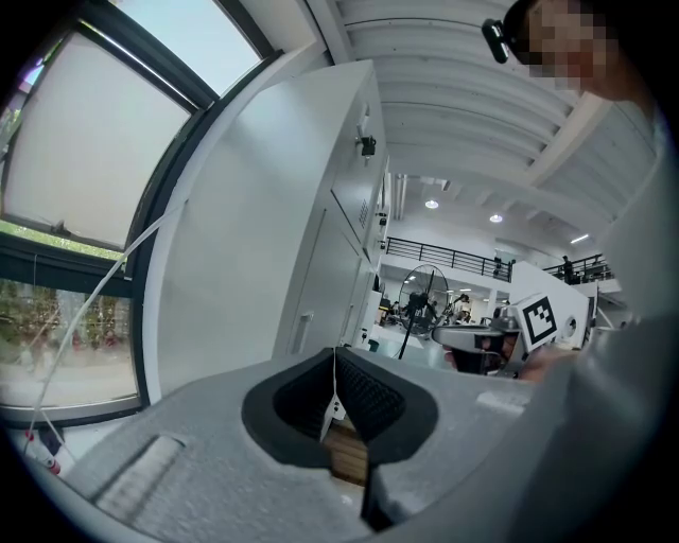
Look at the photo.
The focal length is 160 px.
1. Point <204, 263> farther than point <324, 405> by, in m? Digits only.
0.147
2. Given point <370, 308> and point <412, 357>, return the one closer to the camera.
point <370, 308>
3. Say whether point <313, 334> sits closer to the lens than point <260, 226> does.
no
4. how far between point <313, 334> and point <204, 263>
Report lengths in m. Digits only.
0.228
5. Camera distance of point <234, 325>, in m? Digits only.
0.186
